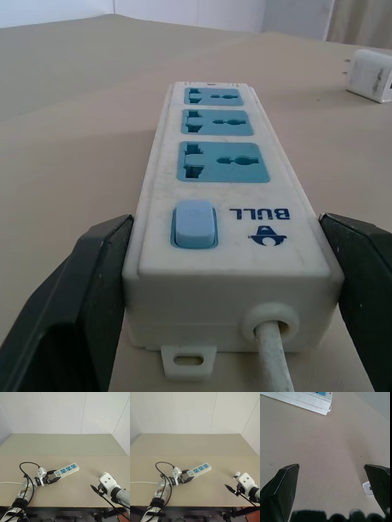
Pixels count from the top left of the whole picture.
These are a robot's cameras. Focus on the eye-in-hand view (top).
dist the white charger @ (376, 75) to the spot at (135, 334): 32.1 cm.
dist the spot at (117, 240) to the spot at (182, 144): 7.0 cm.
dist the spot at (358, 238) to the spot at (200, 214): 4.1 cm.
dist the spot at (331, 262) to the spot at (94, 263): 5.8 cm.
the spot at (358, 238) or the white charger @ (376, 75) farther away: The white charger @ (376, 75).
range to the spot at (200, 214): 9.5 cm.
